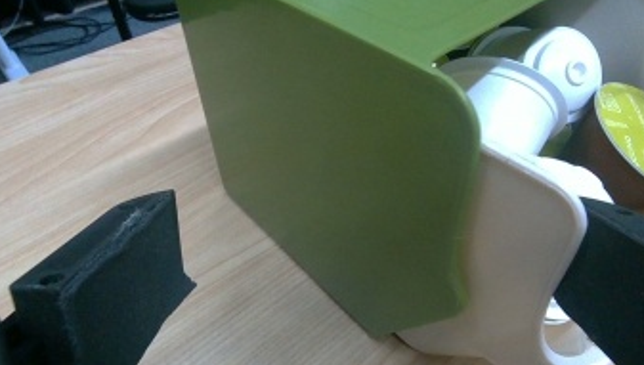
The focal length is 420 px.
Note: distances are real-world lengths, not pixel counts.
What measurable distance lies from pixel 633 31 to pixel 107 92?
32.2 cm

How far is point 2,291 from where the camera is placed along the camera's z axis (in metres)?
0.195

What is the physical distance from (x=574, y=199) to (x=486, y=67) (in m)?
0.089

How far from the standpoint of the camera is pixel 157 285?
84 mm

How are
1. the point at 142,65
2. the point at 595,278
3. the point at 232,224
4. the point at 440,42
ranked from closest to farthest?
the point at 595,278 → the point at 440,42 → the point at 232,224 → the point at 142,65

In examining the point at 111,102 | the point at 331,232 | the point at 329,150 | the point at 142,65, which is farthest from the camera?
the point at 142,65

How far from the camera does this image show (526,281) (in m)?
0.085

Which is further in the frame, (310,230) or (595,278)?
(310,230)

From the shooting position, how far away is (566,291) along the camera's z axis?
0.079 m

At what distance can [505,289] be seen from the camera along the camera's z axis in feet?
0.297

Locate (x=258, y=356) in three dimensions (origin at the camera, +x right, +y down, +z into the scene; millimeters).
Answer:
(-27, 73, 172)

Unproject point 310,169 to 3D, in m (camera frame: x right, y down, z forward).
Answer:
(-0.004, -0.005, 0.145)

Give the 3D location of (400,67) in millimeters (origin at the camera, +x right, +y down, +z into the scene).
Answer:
(17, -25, 92)

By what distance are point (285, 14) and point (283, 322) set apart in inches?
5.04

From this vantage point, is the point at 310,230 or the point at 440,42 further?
the point at 310,230

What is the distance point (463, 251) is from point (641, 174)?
8.6 centimetres

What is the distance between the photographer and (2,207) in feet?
0.764

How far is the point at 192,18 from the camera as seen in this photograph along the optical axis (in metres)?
0.161

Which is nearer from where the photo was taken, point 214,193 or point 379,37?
point 379,37

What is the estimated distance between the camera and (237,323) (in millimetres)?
182

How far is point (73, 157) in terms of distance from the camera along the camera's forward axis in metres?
0.262

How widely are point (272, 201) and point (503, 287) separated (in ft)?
0.380

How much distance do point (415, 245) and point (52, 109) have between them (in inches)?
11.57
